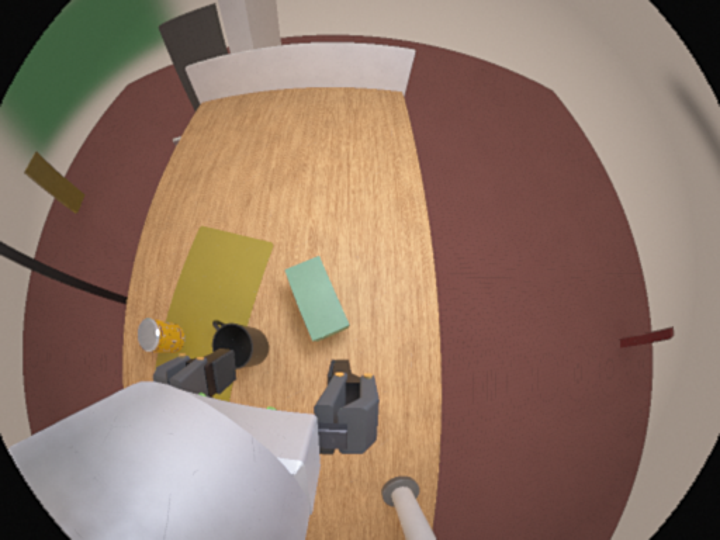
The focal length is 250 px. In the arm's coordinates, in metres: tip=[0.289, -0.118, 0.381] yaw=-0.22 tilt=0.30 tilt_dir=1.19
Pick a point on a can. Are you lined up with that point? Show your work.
Can: at (161, 336)
Going straight down, the gripper lands at: (321, 353)
Gap right in the image ≈ -0.346 m
Gap up in the image ≈ -0.005 m (as if seen from straight overhead; perspective puts the point's pixel above the landing spot)
Image right, in the arm's axes = (cos(yaw), sin(yaw)) = (cos(-0.22), sin(-0.22)) = (0.976, -0.218)
Image up, in the arm's axes = (-sin(yaw), cos(yaw)) = (0.218, 0.976)
Move = gap right · image right + gap up · image up = -0.346 · (0.976, -0.218) + (-0.005) · (0.218, 0.976) = (-0.339, 0.071) m
Target = tip + move = (0.289, -0.118) + (-0.339, 0.071) = (-0.050, -0.047) m
Length of the move = √((-0.339)² + 0.071²) = 0.346 m
Lined up (within 0.02 m)? 0.346 ≥ 0.02, so no
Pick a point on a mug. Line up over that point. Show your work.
Mug: at (241, 343)
Going straight down, the gripper lands at: (321, 353)
Gap right in the image ≈ -0.186 m
Gap up in the image ≈ 0.006 m
Image right, in the arm's axes = (cos(yaw), sin(yaw)) = (cos(-0.22), sin(-0.22)) = (0.976, -0.218)
Image up, in the arm's axes = (-sin(yaw), cos(yaw)) = (0.218, 0.976)
Move = gap right · image right + gap up · image up = -0.186 · (0.976, -0.218) + 0.006 · (0.218, 0.976) = (-0.180, 0.046) m
Target = tip + move = (0.289, -0.118) + (-0.180, 0.046) = (0.109, -0.072) m
Length of the move = √((-0.180)² + 0.046²) = 0.186 m
Lined up before moving (within 0.02 m)? 0.186 ≥ 0.02, so no
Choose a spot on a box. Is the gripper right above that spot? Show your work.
Box: at (317, 298)
Going straight down, the gripper lands at: (321, 353)
Gap right in the image ≈ -0.004 m
Gap up in the image ≈ 0.102 m
Image right, in the arm's axes = (cos(yaw), sin(yaw)) = (cos(-0.22), sin(-0.22)) = (0.976, -0.218)
Image up, in the arm's axes = (-sin(yaw), cos(yaw)) = (0.218, 0.976)
Move = gap right · image right + gap up · image up = -0.004 · (0.976, -0.218) + 0.102 · (0.218, 0.976) = (0.018, 0.100) m
Target = tip + move = (0.289, -0.118) + (0.018, 0.100) = (0.307, -0.018) m
Length of the move = √(0.018² + 0.100²) = 0.102 m
Lined up (within 0.02 m)? 0.102 ≥ 0.02, so no
